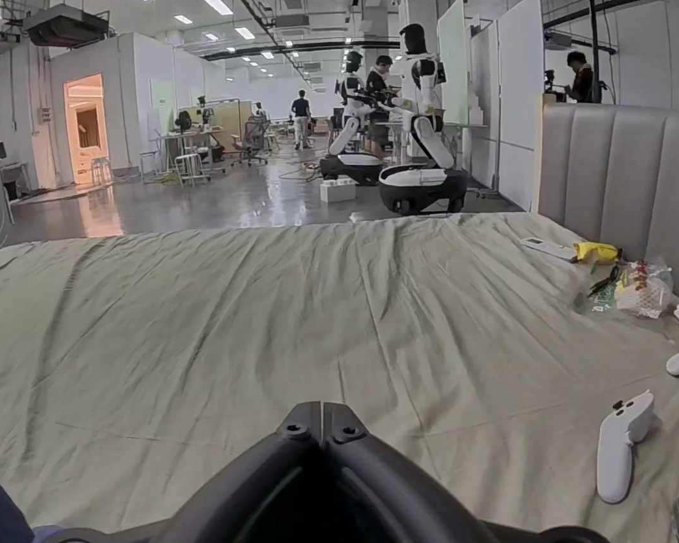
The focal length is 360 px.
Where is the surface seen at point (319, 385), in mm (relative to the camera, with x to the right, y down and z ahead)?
(-23, 136, 418)

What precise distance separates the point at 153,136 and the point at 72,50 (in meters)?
2.782

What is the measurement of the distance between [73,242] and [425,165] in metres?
2.693

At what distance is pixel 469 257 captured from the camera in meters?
0.749

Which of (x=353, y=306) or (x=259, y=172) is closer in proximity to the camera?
(x=353, y=306)

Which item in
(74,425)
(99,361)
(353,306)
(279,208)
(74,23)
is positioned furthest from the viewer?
(74,23)

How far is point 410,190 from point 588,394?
2.517 metres

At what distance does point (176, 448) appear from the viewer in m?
0.318

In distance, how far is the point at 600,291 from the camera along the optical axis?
1.837 ft

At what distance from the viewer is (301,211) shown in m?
3.317

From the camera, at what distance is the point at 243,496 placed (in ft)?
0.212

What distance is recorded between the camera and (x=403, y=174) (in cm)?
286.1

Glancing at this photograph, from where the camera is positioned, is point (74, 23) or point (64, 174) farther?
point (64, 174)

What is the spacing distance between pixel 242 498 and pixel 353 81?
162.04 inches

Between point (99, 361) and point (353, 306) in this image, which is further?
point (353, 306)

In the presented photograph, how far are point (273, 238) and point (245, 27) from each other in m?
7.523

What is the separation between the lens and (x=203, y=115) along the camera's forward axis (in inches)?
236.05

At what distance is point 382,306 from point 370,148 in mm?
4485

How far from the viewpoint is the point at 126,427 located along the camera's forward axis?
0.334 meters

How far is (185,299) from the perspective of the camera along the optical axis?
617 millimetres

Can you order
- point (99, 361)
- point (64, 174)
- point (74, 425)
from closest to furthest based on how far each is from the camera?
1. point (74, 425)
2. point (99, 361)
3. point (64, 174)

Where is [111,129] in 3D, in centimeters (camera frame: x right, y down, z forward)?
(-441.1, -271.7, 575.2)

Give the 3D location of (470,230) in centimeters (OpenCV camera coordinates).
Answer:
(34.9, -10.7, 92.3)
